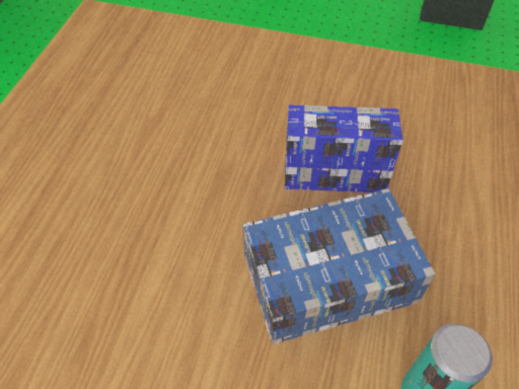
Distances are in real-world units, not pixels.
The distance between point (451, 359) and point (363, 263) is 15 cm.
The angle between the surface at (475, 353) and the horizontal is 0 degrees.
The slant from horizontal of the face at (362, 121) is 0 degrees.
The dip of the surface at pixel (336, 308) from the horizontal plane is 90 degrees.
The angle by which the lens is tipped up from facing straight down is 36 degrees.
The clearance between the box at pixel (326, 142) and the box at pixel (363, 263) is 5 cm.
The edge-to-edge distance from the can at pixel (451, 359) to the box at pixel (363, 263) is 7 cm.
